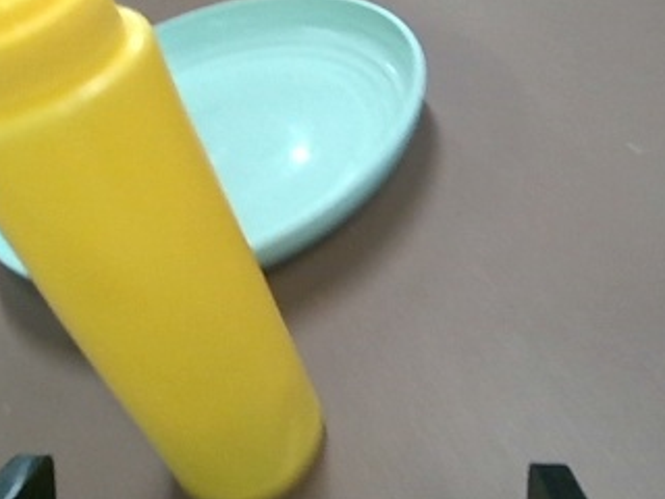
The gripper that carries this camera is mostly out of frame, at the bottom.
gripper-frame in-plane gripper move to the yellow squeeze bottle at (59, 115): Left: 0.04 m / up: 0.07 m
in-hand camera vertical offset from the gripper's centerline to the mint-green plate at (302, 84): Up: 0.08 m
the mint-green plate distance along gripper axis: 0.22 m
